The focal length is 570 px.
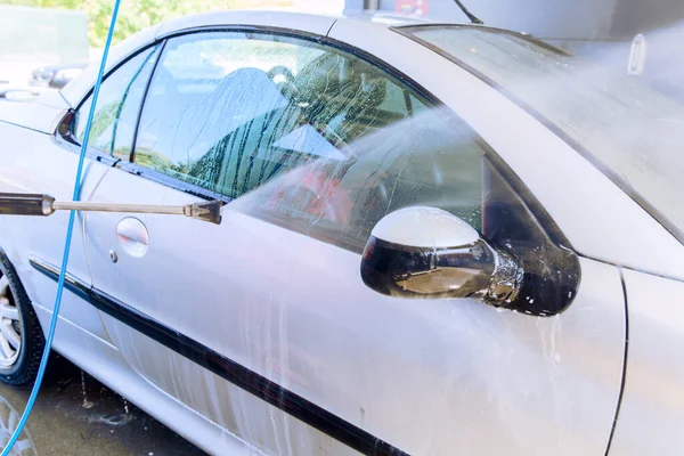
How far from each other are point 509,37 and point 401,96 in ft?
2.26

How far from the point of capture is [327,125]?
144cm

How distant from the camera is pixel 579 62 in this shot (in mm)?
1812

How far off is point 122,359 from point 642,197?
1.56 metres

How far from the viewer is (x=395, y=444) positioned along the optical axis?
3.93 ft

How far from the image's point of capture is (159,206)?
1327 mm

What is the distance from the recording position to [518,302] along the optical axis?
102 cm

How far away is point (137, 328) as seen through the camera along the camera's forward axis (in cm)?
169

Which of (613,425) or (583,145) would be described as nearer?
(613,425)

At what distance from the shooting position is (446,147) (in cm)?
124

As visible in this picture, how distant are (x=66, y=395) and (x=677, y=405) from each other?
221cm

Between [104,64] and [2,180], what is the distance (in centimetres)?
61

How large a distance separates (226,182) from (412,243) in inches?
28.7

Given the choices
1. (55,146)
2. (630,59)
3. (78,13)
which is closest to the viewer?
(55,146)

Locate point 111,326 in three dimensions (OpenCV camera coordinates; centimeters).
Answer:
(-73, 31, 179)

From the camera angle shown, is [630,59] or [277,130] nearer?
[277,130]

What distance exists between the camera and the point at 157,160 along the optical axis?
67.7 inches

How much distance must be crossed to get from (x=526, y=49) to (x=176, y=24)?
1097 mm

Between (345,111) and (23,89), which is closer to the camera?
(345,111)

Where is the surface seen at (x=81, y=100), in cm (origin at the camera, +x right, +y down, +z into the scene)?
(-93, -45, 203)

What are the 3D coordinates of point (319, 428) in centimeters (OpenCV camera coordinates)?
(-5, 46, 131)

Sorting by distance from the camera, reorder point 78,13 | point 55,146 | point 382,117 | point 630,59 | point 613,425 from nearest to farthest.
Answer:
point 613,425 → point 382,117 → point 55,146 → point 630,59 → point 78,13

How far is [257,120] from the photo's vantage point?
61.1 inches
